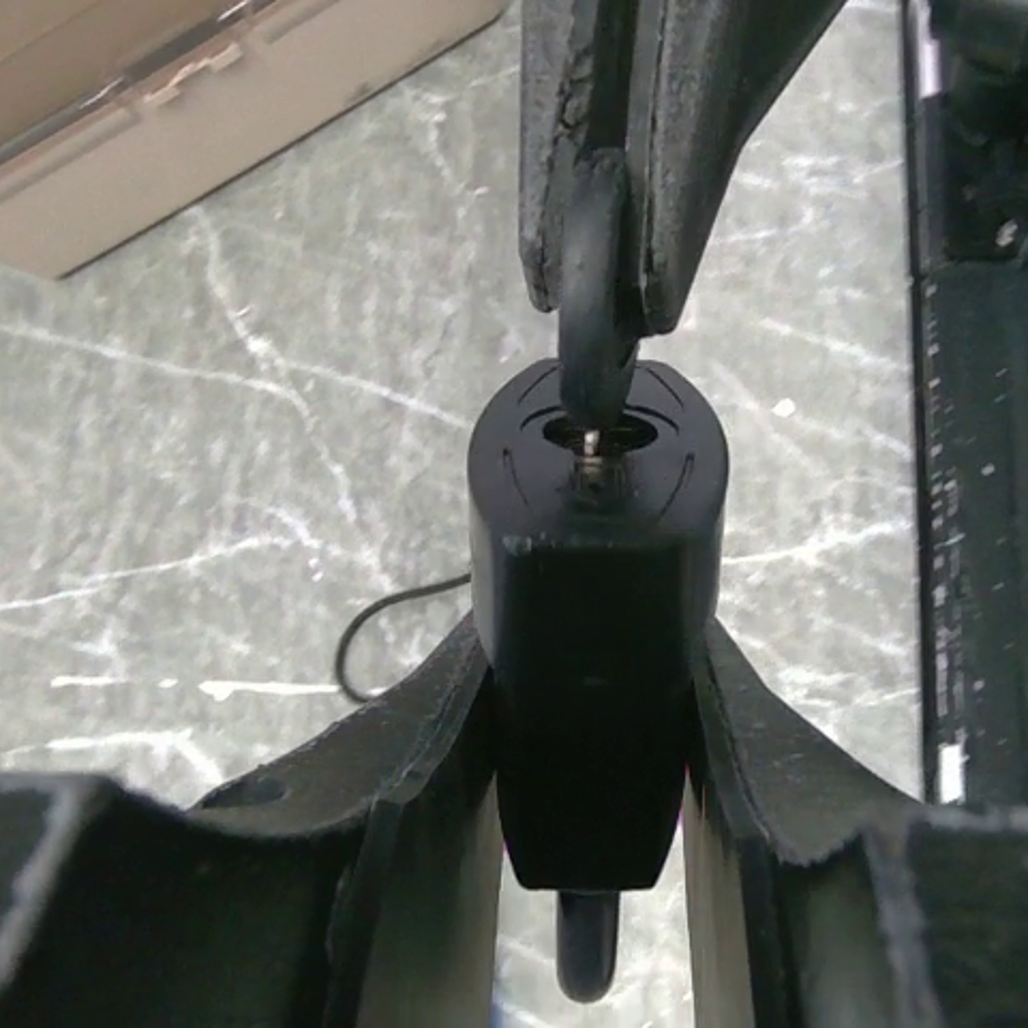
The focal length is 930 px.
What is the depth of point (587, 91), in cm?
8.8
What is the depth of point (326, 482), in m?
0.595
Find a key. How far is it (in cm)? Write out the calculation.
Position in the image: (592, 322)
Edge pixels: (597, 150), (597, 429)
Apparent span = 429 - 150 = 279 px
Actual span ≈ 2.8 cm
Distance from the camera = focal length × actual span / apparent span = 930 × 2.8 / 279 = 9.3 cm
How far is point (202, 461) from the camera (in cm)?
61.8
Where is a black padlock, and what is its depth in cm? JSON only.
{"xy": [594, 643], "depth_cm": 10.1}
